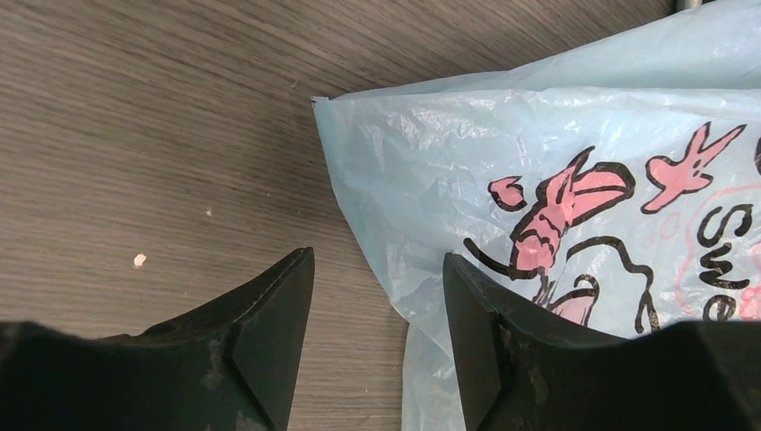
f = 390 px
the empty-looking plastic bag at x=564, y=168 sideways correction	9 cm to the right
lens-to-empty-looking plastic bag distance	18 cm
